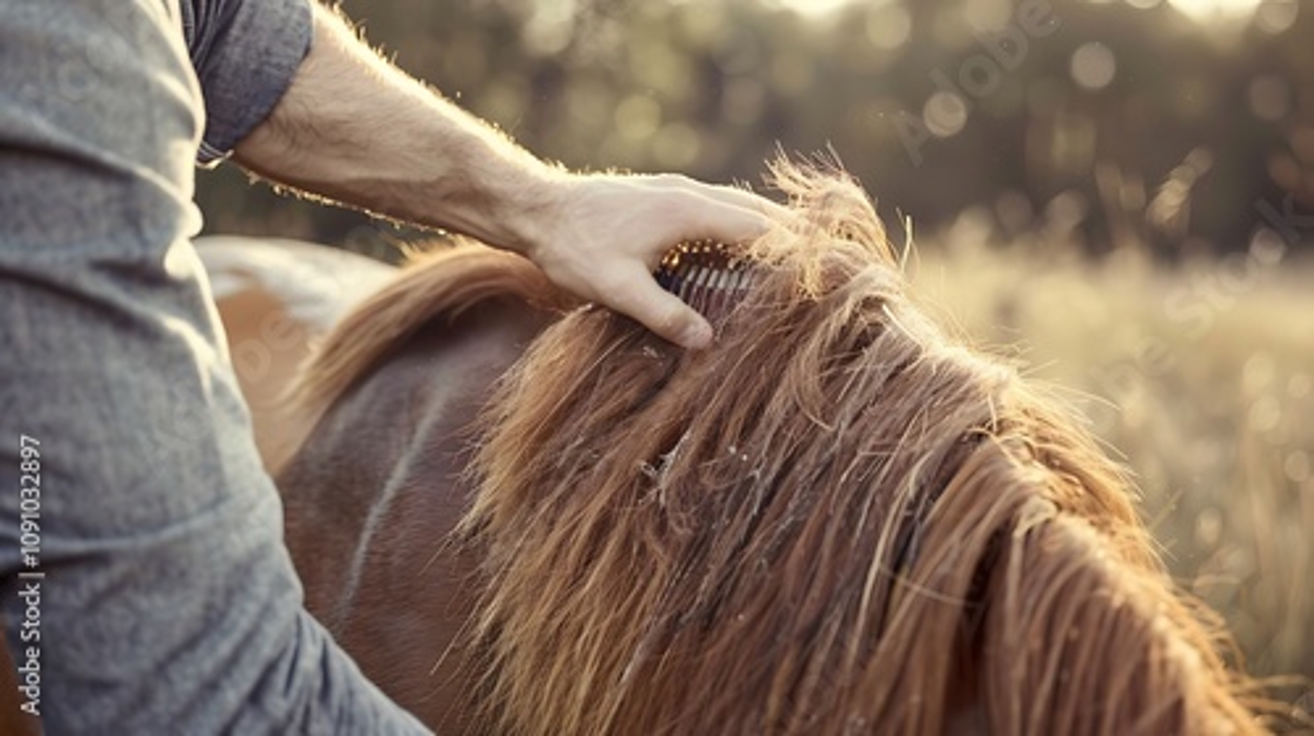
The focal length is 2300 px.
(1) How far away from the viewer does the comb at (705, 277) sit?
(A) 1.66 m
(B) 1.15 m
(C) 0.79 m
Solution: (A)
